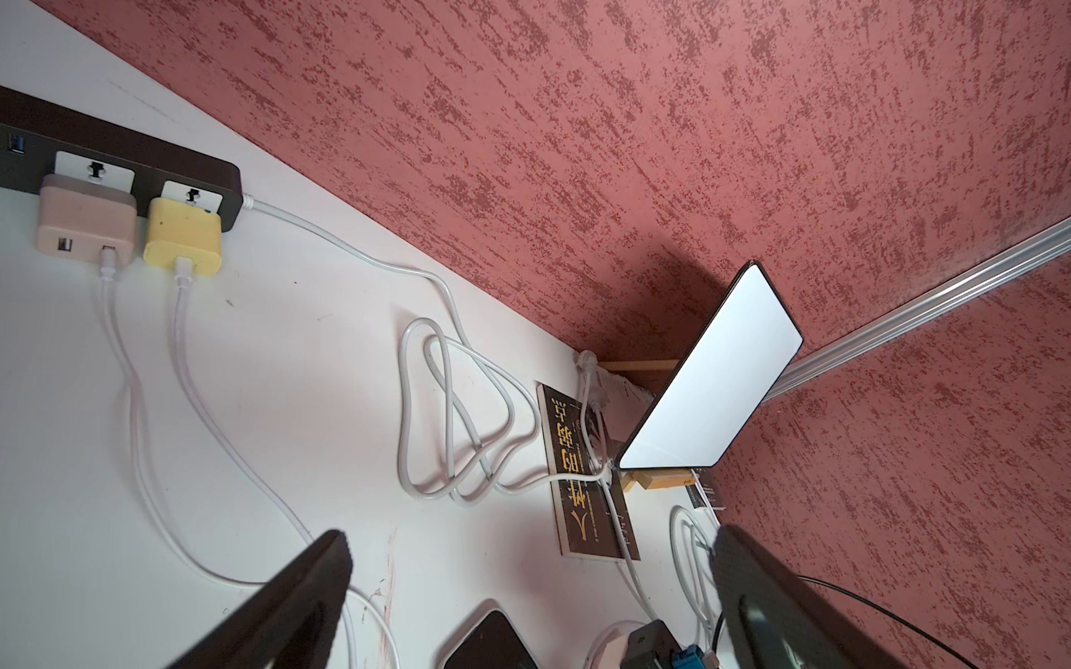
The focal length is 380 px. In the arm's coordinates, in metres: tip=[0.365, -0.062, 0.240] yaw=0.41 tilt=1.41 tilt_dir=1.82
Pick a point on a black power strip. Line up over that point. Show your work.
Black power strip: pixel (145, 150)
Going straight down, the gripper lands: below the picture
Offset right in the picture ≈ -0.213 m
Offset up in the picture ≈ 0.243 m
Picture right, in the arm's axes = (cos(yaw), sin(yaw)) = (cos(0.41), sin(0.41)) = (0.917, 0.399)
Picture up, in the arm's axes = (-sin(yaw), cos(yaw)) = (-0.399, 0.917)
Move = offset right · picture right + offset up · picture up = -0.213 · (0.917, 0.399) + 0.243 · (-0.399, 0.917) = (-0.292, 0.138) m
Target = tip + move = (0.365, -0.062) + (-0.292, 0.138) = (0.073, 0.076) m
Distance to move = √((-0.292)² + 0.138²) = 0.323 m
Lined up already (within 0.02 m)? 0.323 ≥ 0.02, so no
